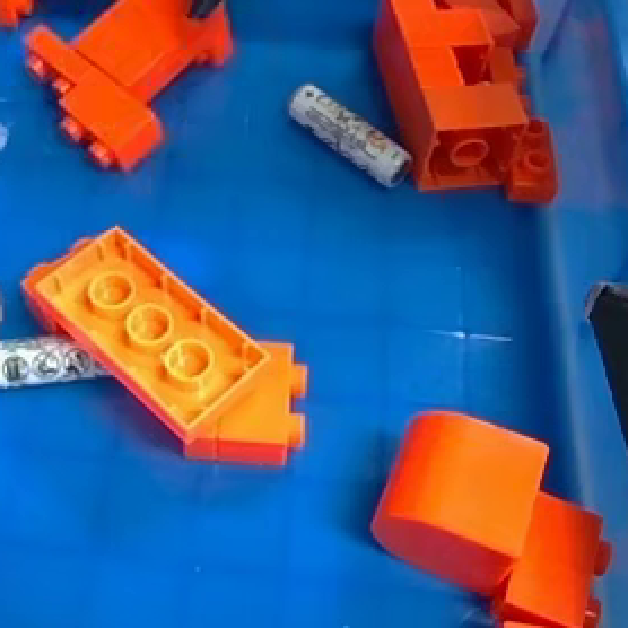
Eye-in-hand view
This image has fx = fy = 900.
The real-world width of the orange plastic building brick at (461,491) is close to 3 centimetres.
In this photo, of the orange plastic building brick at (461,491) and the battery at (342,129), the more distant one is the battery.
